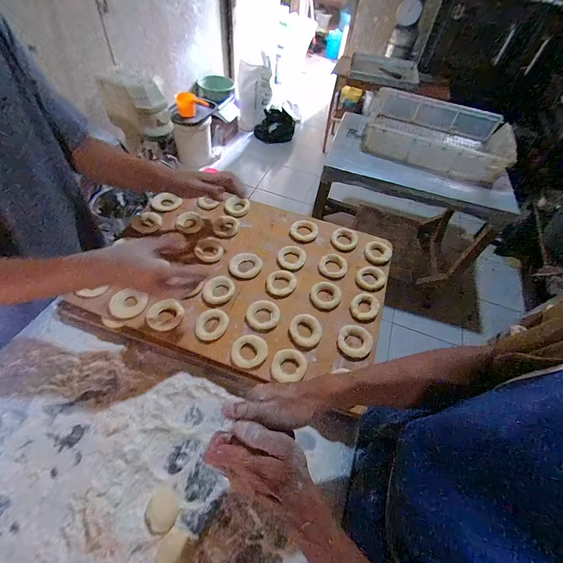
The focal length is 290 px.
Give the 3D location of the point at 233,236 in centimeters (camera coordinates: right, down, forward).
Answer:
(-11.2, -10.5, 67.6)

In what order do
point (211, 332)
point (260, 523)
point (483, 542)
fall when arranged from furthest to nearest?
point (211, 332), point (260, 523), point (483, 542)

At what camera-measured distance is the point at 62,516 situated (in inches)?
15.47

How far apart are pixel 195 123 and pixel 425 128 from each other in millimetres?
1727

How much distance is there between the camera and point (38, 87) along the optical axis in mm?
566

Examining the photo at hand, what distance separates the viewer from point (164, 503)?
1.318 ft

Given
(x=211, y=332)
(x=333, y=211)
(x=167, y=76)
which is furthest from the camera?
(x=167, y=76)

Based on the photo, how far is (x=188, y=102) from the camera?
2288 mm

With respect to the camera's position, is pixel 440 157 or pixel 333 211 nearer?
pixel 440 157

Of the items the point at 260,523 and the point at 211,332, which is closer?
the point at 260,523

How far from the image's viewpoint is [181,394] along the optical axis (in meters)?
0.50

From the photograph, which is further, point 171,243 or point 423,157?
point 423,157

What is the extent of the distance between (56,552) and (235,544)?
22.6cm

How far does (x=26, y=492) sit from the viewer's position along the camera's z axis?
41.0 centimetres

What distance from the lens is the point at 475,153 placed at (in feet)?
4.38

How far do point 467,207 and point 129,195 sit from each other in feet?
4.67

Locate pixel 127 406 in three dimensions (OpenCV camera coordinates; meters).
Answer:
(-0.252, 0.204, 0.476)

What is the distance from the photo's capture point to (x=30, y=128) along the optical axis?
55.4 centimetres

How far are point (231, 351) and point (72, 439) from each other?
27.4cm

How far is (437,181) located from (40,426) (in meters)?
1.63

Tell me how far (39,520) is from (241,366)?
328mm

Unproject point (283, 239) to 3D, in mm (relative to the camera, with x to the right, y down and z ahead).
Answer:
(4, -98, 683)

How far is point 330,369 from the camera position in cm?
50.6
